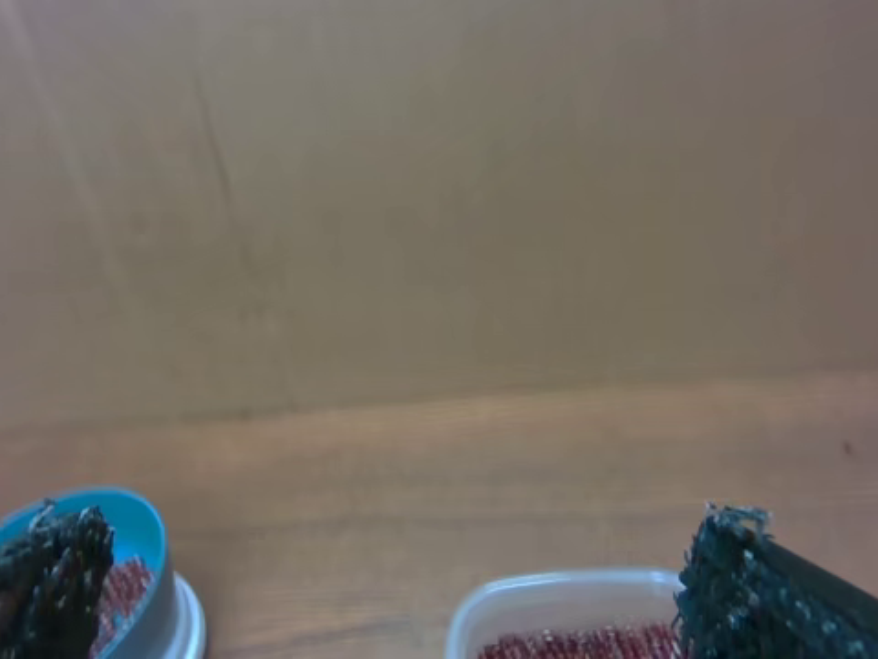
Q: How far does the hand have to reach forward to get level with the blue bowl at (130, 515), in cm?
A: roughly 26.9 cm
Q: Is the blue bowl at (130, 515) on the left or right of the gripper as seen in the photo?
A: left
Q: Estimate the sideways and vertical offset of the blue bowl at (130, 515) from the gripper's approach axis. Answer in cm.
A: 20.6 cm to the left, 23.9 cm down
